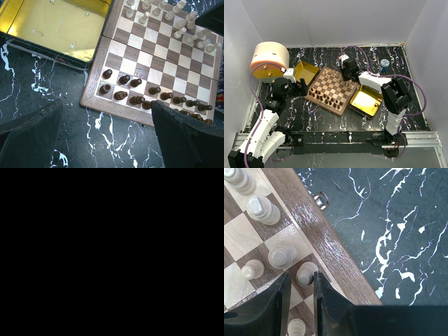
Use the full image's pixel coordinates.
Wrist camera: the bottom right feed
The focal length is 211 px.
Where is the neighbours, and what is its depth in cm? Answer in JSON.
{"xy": [281, 255], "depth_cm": 13.2}
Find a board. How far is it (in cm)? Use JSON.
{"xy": [319, 230], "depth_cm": 18.0}
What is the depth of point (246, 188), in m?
0.166
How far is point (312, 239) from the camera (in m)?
0.181
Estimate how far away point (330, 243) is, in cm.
18.1
